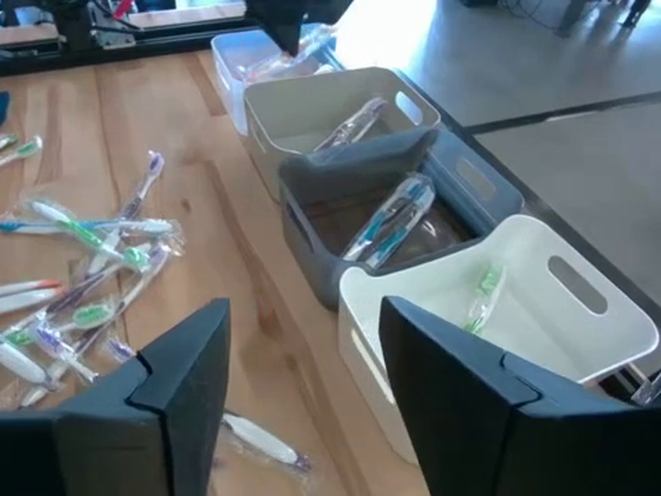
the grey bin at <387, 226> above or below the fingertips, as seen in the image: above
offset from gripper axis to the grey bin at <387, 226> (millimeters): right: 105, down: 88
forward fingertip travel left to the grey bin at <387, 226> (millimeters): 336
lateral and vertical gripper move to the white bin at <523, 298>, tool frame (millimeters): right: 217, down: 133
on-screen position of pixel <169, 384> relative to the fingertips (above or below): below
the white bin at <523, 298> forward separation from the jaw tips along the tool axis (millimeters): 266
